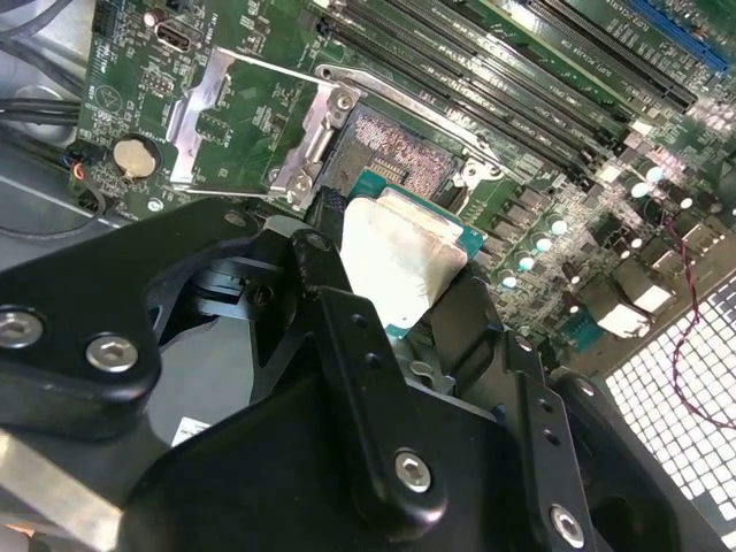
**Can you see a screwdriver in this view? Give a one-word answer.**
No

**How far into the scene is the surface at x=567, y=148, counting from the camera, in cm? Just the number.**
21.6

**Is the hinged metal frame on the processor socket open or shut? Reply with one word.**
Open

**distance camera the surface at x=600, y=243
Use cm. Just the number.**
24.4

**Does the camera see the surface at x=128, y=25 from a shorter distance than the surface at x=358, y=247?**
No

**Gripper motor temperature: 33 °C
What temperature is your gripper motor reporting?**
It reads 33 °C.

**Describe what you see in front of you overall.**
My black gripper fingers are holding a shiny, square chip over a green circuit board. The board has a socket with a raised metal frame, a round coin battery, long dark slots and a row of ports along one edge. A white grid-like panel and a thin dark red wire are visible off to the right.

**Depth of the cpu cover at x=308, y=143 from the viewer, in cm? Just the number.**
21.8

